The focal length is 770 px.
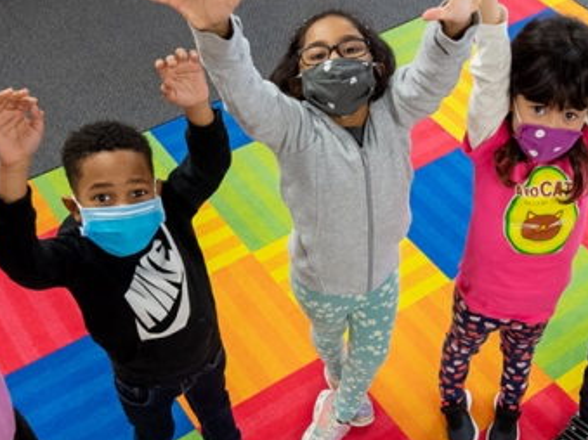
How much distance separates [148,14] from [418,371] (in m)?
2.33

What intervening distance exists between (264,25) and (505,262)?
93.6 inches

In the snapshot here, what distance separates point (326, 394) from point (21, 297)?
1082 millimetres

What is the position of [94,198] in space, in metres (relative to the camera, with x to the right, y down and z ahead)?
(-0.35, -0.04, 1.42)

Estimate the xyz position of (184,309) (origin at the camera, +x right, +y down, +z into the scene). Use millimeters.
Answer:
(-210, 176, 1539)

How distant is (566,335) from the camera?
2.37m

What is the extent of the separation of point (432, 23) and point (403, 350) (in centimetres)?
124

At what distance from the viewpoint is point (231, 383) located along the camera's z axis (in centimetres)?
233

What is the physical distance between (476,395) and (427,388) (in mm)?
145

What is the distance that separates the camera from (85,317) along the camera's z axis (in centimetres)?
153

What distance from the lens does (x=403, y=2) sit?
12.4 ft

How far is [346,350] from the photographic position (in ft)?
6.85

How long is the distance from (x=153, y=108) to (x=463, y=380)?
1876mm

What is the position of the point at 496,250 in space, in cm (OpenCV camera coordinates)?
(44, 7, 162)

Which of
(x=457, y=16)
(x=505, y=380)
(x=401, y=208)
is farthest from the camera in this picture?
(x=505, y=380)

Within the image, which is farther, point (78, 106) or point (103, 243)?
point (78, 106)

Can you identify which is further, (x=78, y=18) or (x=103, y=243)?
(x=78, y=18)

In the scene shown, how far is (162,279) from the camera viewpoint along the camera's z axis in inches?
59.1

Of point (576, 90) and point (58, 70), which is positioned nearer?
point (576, 90)

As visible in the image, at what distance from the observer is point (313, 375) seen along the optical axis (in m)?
2.32

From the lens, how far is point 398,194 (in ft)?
5.25

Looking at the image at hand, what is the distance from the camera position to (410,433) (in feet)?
7.13

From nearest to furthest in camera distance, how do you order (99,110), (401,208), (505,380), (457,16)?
(457,16)
(401,208)
(505,380)
(99,110)
